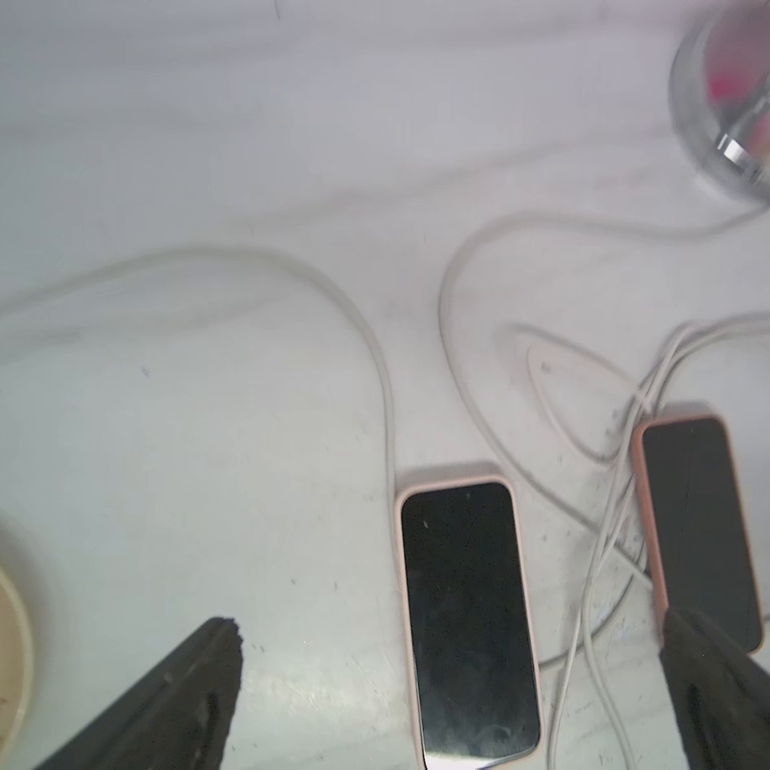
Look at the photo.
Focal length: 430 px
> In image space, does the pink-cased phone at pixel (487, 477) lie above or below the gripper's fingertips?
above
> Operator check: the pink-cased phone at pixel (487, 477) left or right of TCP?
right
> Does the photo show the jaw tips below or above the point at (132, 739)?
above
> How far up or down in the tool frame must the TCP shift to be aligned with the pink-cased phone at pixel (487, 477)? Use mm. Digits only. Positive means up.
-78
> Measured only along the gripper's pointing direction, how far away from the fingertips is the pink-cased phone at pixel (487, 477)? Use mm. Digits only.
150
